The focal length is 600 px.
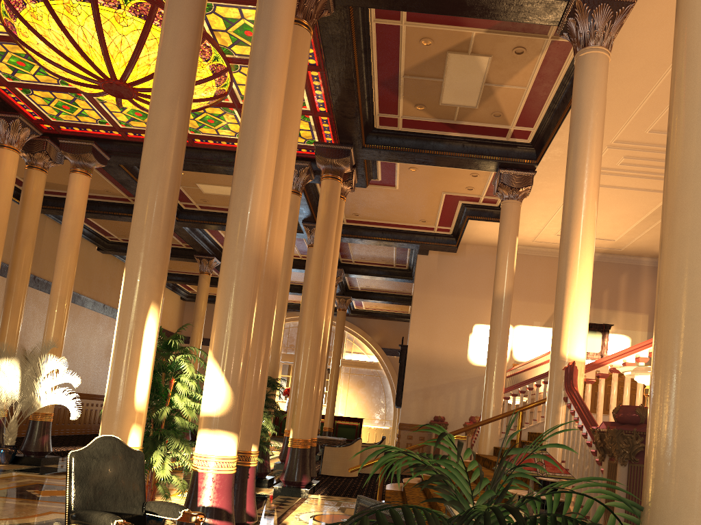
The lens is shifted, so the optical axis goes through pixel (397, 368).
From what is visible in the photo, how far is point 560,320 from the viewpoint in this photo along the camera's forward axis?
5978 mm

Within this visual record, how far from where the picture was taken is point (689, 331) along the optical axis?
5.46 feet

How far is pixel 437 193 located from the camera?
41.2 ft

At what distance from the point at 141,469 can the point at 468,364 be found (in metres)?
12.6

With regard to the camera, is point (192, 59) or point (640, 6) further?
point (640, 6)

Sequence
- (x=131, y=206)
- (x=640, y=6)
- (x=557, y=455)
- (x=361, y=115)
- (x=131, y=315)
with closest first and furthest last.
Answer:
(x=131, y=315)
(x=557, y=455)
(x=640, y=6)
(x=361, y=115)
(x=131, y=206)

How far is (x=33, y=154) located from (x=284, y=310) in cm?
543

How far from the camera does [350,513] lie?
8457 mm

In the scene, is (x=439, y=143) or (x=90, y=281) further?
(x=90, y=281)

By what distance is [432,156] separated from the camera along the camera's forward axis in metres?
10.2

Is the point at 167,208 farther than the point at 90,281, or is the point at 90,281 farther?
the point at 90,281

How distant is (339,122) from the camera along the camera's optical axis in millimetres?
9300

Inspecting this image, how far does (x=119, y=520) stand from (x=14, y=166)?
9706 millimetres

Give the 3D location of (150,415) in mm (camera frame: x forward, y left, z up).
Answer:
(5737, 2369, -453)

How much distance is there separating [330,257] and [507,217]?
10.4 feet

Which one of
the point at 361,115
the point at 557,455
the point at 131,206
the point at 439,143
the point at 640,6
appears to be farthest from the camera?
the point at 131,206

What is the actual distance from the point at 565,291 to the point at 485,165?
5145 millimetres

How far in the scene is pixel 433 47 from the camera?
7.72 metres

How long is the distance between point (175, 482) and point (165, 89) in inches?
142

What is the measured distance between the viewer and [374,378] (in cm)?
2692

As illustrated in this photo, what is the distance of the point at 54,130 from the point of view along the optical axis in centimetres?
1115

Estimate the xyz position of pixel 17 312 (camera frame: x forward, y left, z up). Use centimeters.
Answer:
(1076, 688, 101)

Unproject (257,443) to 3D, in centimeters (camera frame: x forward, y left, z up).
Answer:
(589, 138, -74)
